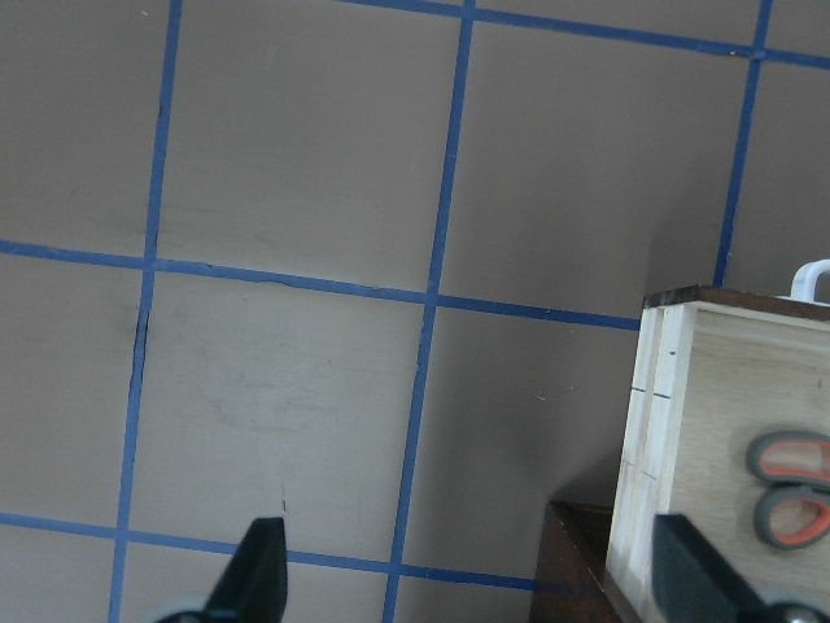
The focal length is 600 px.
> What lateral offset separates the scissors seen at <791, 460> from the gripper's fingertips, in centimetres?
23.8 right
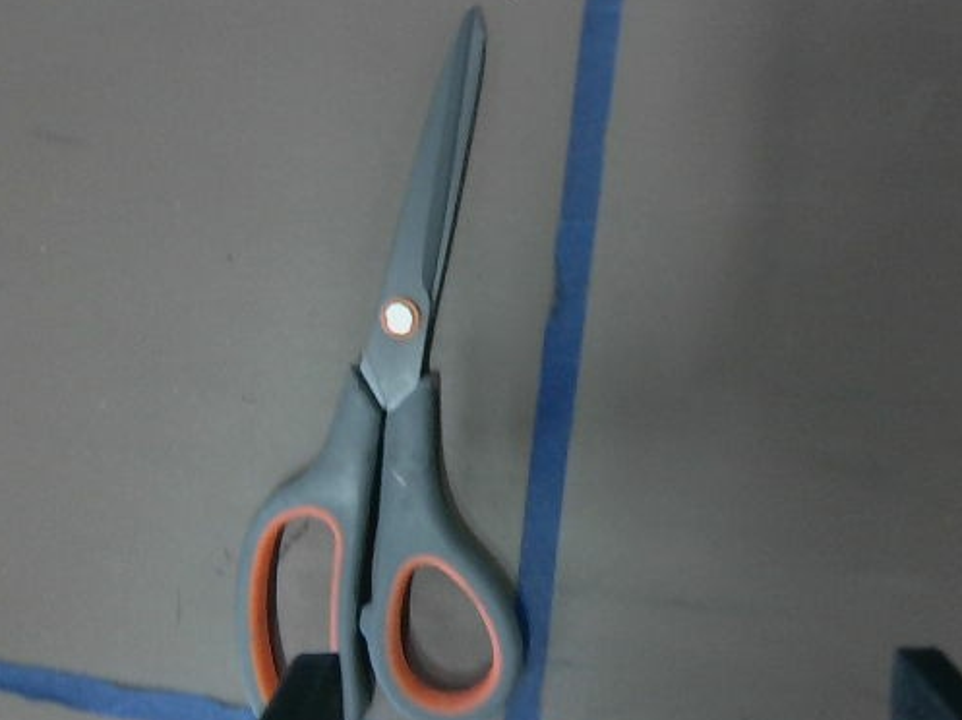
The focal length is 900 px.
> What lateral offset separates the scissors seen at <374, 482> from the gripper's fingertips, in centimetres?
5.8 left
